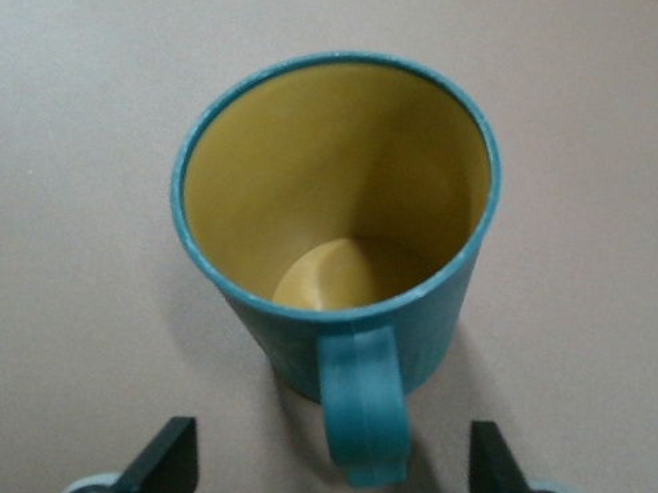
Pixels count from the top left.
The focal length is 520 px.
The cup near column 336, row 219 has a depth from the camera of 0.21 m.
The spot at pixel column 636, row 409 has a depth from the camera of 0.18 m.
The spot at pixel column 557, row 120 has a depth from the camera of 0.25 m.
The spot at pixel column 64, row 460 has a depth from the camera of 0.19 m.
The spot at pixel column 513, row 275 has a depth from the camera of 0.21 m.
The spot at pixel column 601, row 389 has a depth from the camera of 0.18 m.
